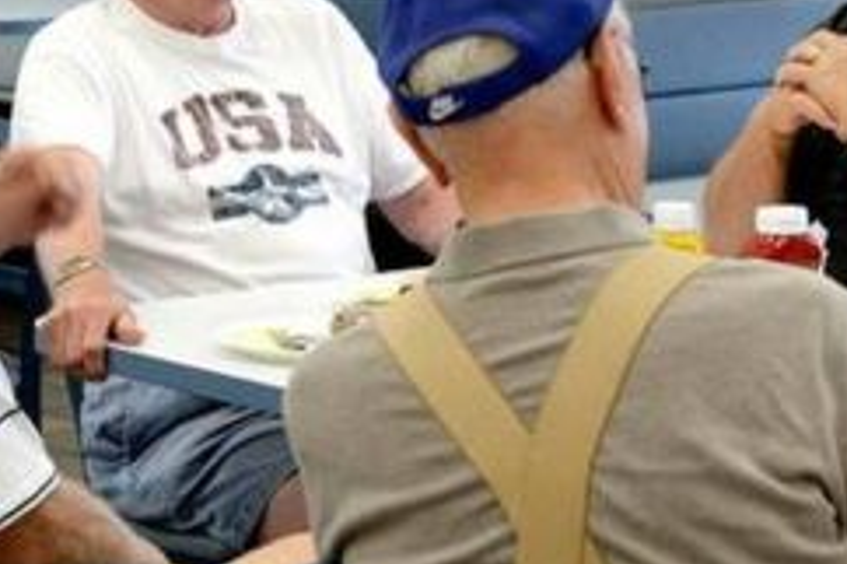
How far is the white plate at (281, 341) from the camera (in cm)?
414.5
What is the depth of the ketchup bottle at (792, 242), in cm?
401.2
